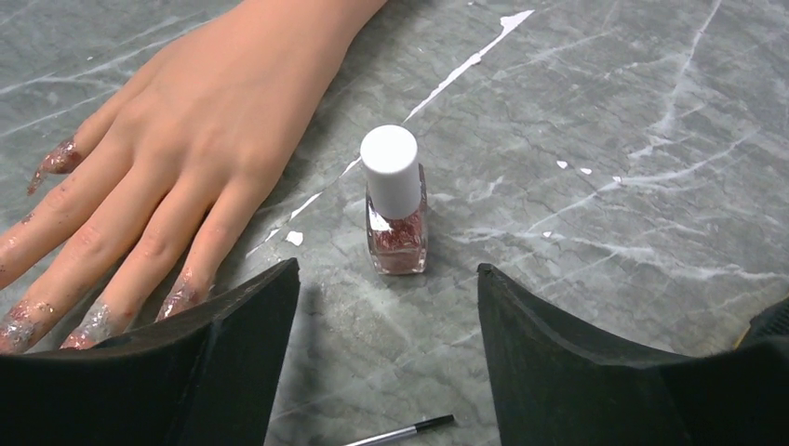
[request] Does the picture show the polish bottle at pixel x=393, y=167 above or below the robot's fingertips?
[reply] The polish bottle at pixel x=393, y=167 appears above the robot's fingertips in the picture.
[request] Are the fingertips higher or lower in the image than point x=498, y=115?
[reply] In the image, the fingertips appear lower than point x=498, y=115.
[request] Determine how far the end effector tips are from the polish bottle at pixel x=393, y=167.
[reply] Something like 5.5cm.
